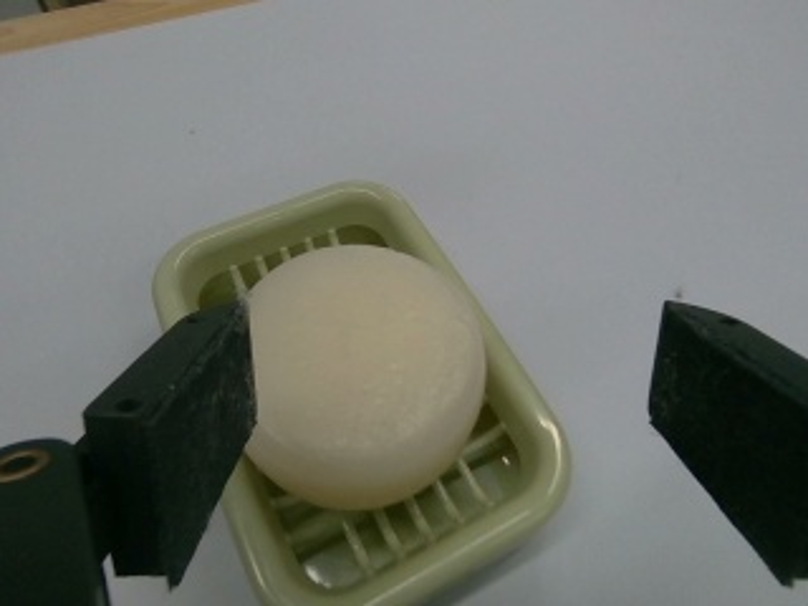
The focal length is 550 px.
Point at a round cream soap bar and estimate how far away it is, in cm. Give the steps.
Position in the image: (364, 372)
Edges: (361, 245), (369, 507)
Span in the image = √((369 - 361)² + (507 - 245)²) = 262 px
True span ≈ 6.7 cm
Depth = focal length × true span / span in the image = 550 × 6.7 / 262 = 14.1 cm
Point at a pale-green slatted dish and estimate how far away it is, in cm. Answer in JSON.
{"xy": [508, 405], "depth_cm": 14.9}
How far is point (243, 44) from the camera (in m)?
0.276
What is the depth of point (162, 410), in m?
0.065
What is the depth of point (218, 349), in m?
0.079
